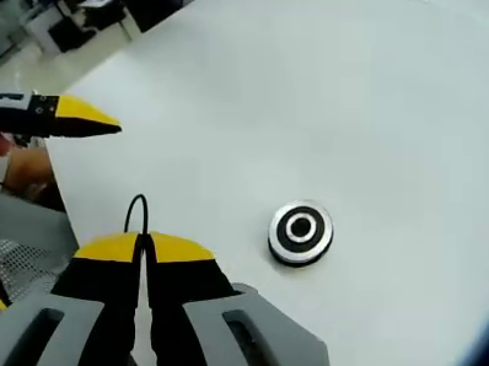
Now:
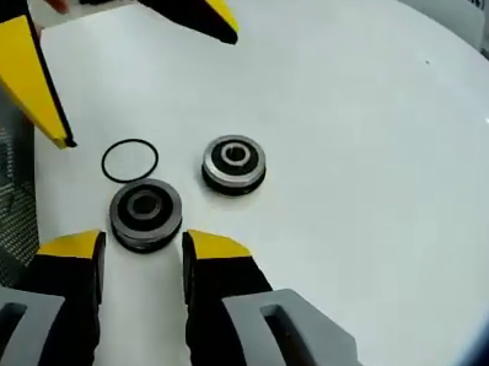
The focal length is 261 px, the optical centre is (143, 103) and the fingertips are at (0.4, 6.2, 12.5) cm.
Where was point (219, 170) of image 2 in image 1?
[286, 249]
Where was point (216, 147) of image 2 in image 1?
[276, 225]
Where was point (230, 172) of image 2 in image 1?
[298, 248]
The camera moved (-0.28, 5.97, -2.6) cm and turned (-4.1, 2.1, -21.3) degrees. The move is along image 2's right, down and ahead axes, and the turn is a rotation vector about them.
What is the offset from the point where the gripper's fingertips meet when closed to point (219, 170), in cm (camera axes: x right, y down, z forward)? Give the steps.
Same point in image 1: (286, 249)
Lens distortion: too large to triangulate
Depth ~ 15.4 cm
Right of the camera ~ 4.7 cm
Down from the camera ~ 4.2 cm
Offset = (right, down, depth) - fingertips = (4.7, 4.2, 15.4) - (0.4, 6.2, 12.5) = (4.3, -2.0, 2.9) cm
Between the fingers? no
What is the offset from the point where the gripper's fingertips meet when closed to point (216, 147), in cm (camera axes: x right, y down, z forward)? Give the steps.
Same point in image 1: (276, 225)
Lens distortion: too large to triangulate
Depth ~ 16.8 cm
Right of the camera ~ 4.9 cm
Down from the camera ~ 3.0 cm
Offset = (right, down, depth) - fingertips = (4.9, 3.0, 16.8) - (0.4, 6.2, 12.5) = (4.5, -3.2, 4.3) cm
Between the fingers? no
